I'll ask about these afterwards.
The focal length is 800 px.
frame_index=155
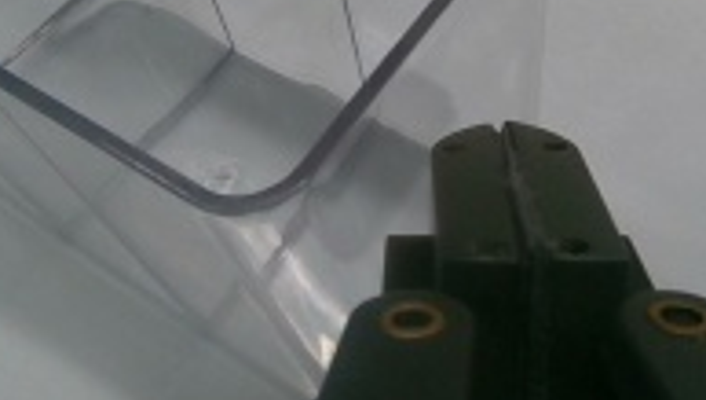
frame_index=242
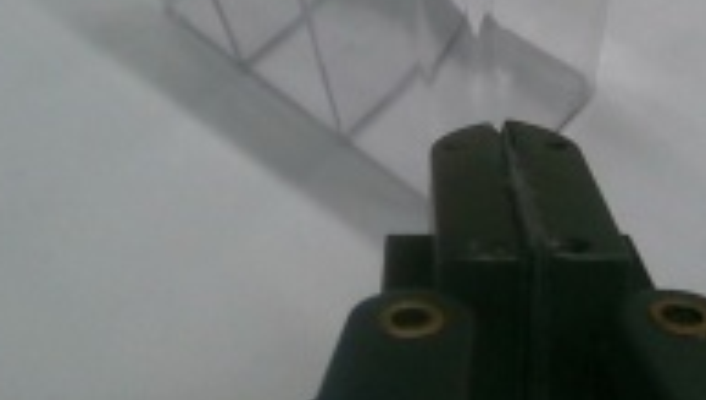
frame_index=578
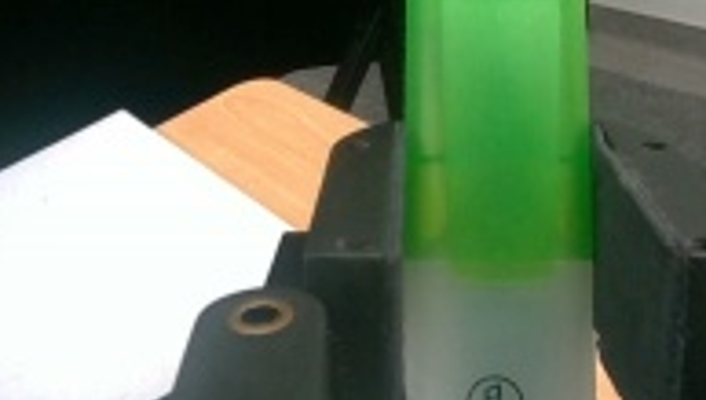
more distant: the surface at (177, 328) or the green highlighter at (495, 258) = The surface at (177, 328)
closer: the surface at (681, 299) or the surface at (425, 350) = The surface at (681, 299)
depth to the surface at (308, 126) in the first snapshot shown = 190 mm
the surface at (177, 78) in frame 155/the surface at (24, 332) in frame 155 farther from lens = The surface at (177, 78) in frame 155
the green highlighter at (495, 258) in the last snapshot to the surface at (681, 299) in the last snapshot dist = 25 mm
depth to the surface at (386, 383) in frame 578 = 78 mm
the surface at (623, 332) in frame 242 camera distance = 70 mm
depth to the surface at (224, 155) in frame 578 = 475 mm
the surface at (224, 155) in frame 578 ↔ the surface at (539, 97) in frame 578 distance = 393 mm
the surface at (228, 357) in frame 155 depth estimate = 160 mm
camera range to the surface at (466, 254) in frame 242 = 79 mm
